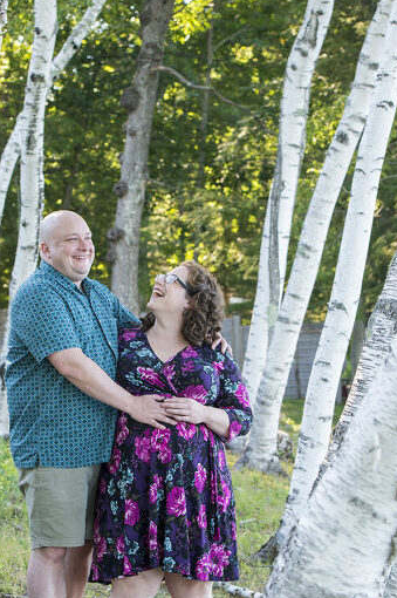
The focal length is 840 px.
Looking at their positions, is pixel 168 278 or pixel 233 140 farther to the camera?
pixel 233 140

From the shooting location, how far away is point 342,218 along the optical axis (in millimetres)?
16078

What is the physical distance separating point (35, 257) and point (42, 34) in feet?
7.60

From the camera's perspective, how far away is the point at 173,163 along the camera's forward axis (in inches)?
799

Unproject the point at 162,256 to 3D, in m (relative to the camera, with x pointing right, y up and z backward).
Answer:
(-0.82, 0.97, -18.94)

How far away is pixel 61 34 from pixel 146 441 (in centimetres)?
1756

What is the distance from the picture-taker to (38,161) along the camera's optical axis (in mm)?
8816

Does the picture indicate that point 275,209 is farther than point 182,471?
Yes

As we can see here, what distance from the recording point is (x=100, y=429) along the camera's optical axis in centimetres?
362

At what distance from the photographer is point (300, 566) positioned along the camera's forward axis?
216 centimetres

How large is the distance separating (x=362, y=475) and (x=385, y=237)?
43.1ft

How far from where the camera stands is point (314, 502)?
2196mm

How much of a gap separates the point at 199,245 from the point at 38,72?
31.3ft

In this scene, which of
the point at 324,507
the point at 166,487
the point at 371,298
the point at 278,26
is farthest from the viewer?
the point at 278,26

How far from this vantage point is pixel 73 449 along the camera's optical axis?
3547 mm

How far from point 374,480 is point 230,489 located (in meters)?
1.67

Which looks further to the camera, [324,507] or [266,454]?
[266,454]

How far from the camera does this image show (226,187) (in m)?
19.2

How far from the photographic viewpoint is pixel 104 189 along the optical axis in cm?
2243

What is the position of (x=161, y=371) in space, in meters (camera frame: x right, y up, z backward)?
(-0.17, -0.32, -3.69)

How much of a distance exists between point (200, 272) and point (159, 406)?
66 centimetres

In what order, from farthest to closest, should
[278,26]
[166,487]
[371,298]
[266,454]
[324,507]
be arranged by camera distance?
1. [278,26]
2. [371,298]
3. [266,454]
4. [166,487]
5. [324,507]

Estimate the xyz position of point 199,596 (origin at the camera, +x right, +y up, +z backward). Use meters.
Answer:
(0.00, -1.27, -3.59)
